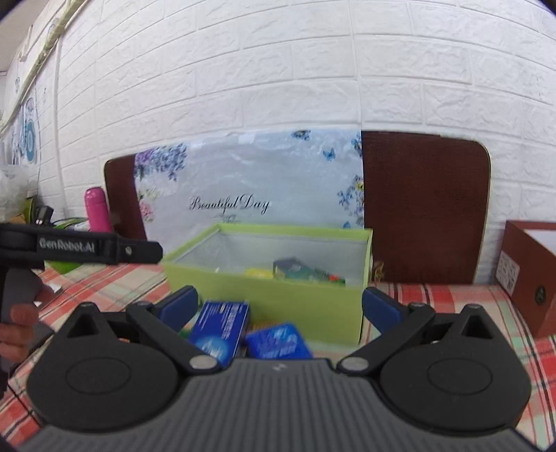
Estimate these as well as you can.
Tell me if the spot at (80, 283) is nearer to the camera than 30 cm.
no
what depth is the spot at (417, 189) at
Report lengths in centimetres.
about 34.1 cm
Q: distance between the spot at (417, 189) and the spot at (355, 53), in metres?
about 0.232 m
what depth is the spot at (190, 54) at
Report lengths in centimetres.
about 41.4 cm
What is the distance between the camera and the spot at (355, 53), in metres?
about 0.327 m
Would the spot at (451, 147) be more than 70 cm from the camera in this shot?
no
